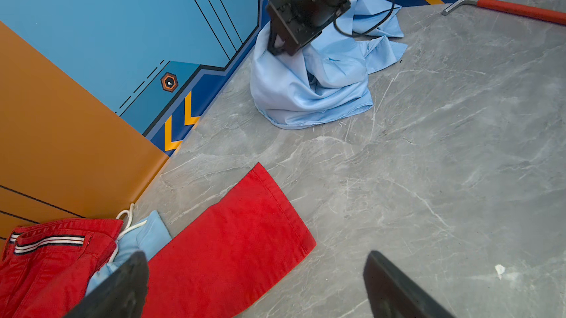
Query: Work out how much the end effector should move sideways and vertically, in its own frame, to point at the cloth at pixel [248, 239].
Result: The gripper should go 0.015 m left and 0.213 m down.
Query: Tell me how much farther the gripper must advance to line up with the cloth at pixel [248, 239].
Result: 0.194 m from the fingertips.
